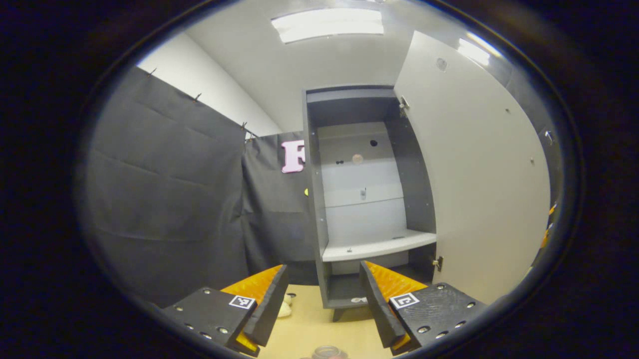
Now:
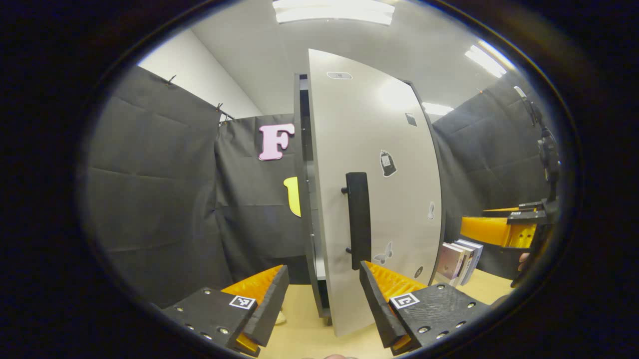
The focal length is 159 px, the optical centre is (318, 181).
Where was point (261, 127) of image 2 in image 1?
[283, 143]
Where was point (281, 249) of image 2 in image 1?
[301, 252]
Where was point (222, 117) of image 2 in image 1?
[248, 135]
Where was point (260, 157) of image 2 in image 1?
[283, 170]
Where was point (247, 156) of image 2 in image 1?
[272, 169]
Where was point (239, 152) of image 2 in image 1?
[264, 166]
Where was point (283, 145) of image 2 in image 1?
[303, 159]
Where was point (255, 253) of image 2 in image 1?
[275, 256]
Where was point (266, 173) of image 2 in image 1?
[289, 184]
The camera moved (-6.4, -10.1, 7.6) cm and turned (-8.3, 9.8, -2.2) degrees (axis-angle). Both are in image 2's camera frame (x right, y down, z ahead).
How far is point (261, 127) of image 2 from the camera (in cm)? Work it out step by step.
In image 1: (283, 143)
Lens distortion: too large to triangulate
Depth ≈ 115.3 cm
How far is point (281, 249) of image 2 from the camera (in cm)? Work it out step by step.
In image 1: (301, 252)
Lens distortion: too large to triangulate
Depth ≈ 93.2 cm
